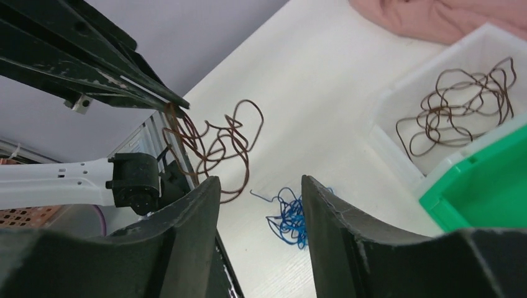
end effector tip to the pink cloth located at (438, 21) distance:
16.6 inches
